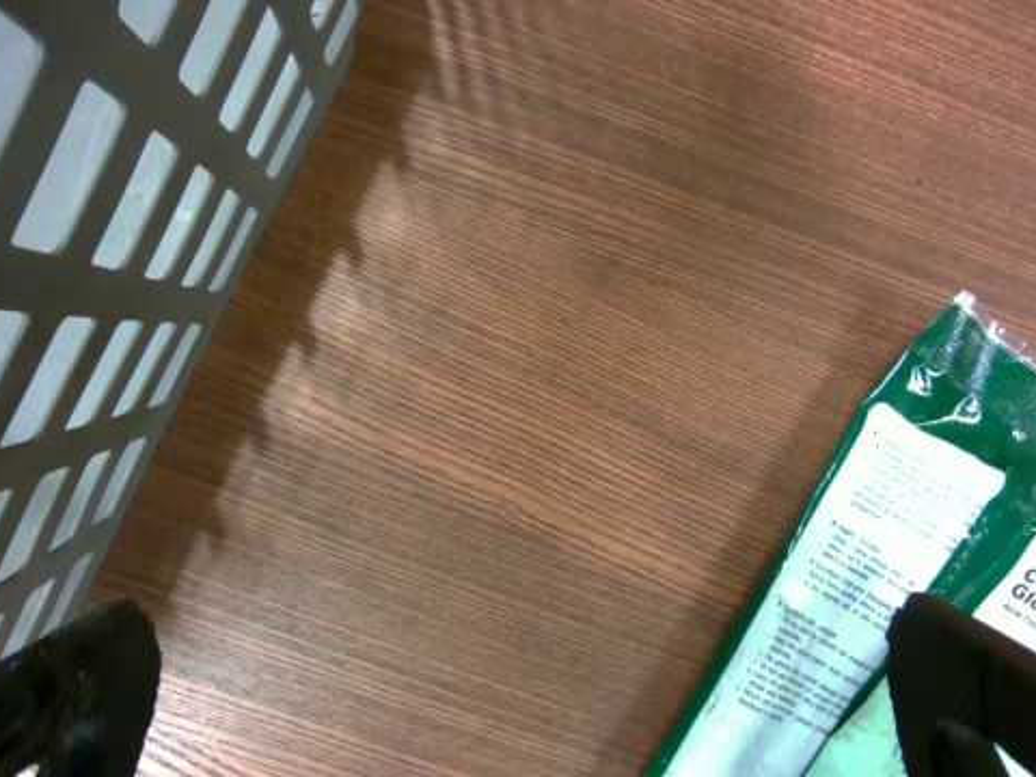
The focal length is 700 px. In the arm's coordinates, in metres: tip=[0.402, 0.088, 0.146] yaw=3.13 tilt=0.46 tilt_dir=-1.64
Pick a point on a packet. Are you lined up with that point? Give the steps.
Packet: at (1000, 503)
Where the gripper would land: (509, 485)
Offset right in the image ≈ 0.172 m
Offset up in the image ≈ -0.004 m
Image right, in the arm's axes = (cos(yaw), sin(yaw)) = (cos(3.13), sin(3.13)) = (-1.000, 0.012)
Image up, in the arm's axes = (-sin(yaw), cos(yaw)) = (-0.012, -1.000)
Move = offset right × image right + offset up × image up = 0.172 × (-1.000, 0.012) + (-0.004) × (-0.012, -1.000) = (-0.172, 0.006) m
Target = tip + move = (0.402, 0.088) + (-0.172, 0.006) = (0.230, 0.094) m
Length of the move = √((-0.172)² + 0.006²) = 0.172 m
Lined up (within 0.02 m)? 0.172 ≥ 0.02, so no
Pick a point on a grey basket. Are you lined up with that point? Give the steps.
Grey basket: at (74, 132)
Where the gripper would land: (509, 485)
Offset right in the image ≈ -0.066 m
Offset up in the image ≈ 0.071 m
Image right, in the arm's axes = (cos(yaw), sin(yaw)) = (cos(3.13), sin(3.13)) = (-1.000, 0.012)
Image up, in the arm's axes = (-sin(yaw), cos(yaw)) = (-0.012, -1.000)
Move = offset right × image right + offset up × image up = -0.066 × (-1.000, 0.012) + 0.071 × (-0.012, -1.000) = (0.065, -0.072) m
Target = tip + move = (0.402, 0.088) + (0.065, -0.072) = (0.467, 0.016) m
Length of the move = √(0.065² + (-0.072)²) = 0.097 m
Lined up (within 0.02 m)? 0.097 ≥ 0.02, so no
